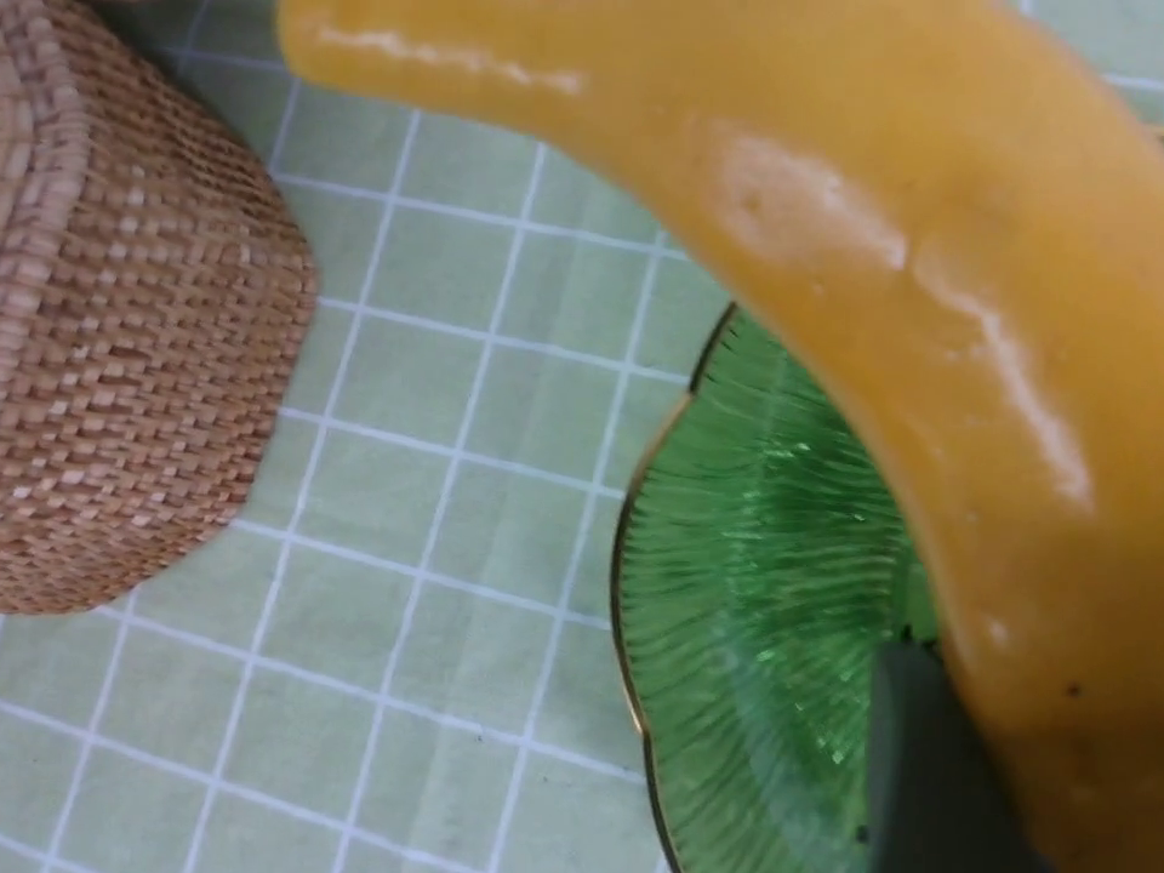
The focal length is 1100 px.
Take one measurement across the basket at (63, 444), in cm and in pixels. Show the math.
Actual size ≈ 17.1 cm
Opposite edges: (32, 613), (149, 64)
Size in the image = √((149 - 32)² + (613 - 64)²) = 561 px
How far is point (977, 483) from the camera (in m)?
0.079
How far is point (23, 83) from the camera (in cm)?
27.2
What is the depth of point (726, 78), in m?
0.077
